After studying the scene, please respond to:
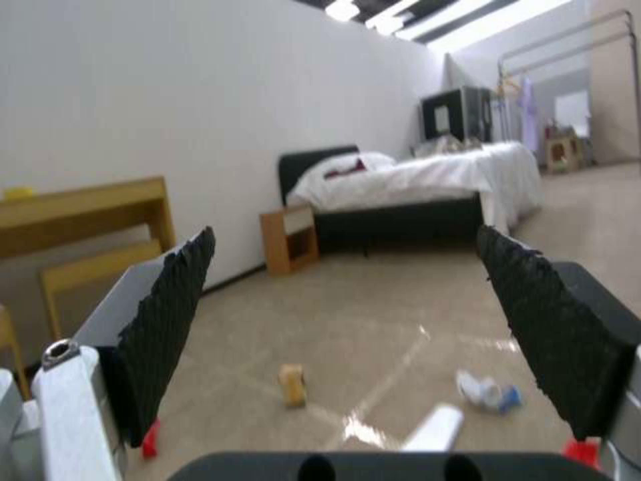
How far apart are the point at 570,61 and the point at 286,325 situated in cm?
530.5

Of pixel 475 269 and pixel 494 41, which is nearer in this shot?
pixel 475 269

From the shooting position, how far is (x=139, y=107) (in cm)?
248.6

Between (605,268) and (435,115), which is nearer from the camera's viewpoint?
(605,268)

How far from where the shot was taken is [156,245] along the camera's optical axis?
2.13 metres

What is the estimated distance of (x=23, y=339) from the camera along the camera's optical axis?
1.94 metres

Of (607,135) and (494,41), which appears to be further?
(494,41)

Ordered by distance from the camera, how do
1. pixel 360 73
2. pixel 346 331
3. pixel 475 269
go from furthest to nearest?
1. pixel 360 73
2. pixel 475 269
3. pixel 346 331

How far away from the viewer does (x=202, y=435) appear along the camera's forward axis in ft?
3.73

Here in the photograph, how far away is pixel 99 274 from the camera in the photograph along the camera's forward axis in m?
1.89

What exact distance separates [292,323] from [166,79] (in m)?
1.90

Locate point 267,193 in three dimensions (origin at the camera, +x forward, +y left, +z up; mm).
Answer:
(3326, 562, 356)

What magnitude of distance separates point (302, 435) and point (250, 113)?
8.807 feet

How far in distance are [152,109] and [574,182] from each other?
4.71 metres

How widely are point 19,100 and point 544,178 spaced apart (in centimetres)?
585.3

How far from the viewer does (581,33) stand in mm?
4647

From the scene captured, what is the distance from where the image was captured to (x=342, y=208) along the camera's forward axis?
297.4 cm

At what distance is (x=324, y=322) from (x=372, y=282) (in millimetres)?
553

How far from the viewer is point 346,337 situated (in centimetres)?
157.8

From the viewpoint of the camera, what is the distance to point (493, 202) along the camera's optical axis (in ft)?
6.89

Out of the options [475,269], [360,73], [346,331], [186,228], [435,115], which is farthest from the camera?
[435,115]

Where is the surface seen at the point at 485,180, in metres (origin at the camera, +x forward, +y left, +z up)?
(2.137, -1.073, 0.295)

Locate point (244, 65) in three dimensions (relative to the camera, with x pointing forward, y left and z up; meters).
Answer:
(3.193, 0.772, 1.291)
